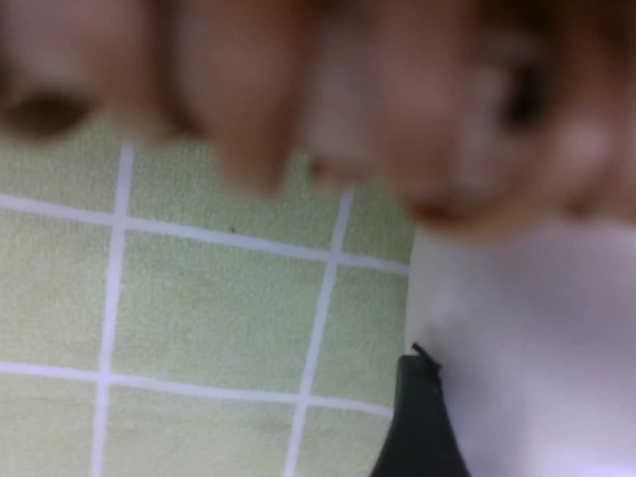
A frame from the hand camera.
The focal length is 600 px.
Determine the distance from the spot at pixel (x=591, y=312) to the spot at pixel (x=144, y=372). (Unit: m) Return JSON. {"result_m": 0.099}
Which one's further back, the spot at pixel (x=484, y=369) or the spot at pixel (x=57, y=440)? Return JSON. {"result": "spot at pixel (x=57, y=440)"}
Nearer to camera: the spot at pixel (x=144, y=372), or the spot at pixel (x=122, y=146)? Return JSON. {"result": "spot at pixel (x=122, y=146)"}
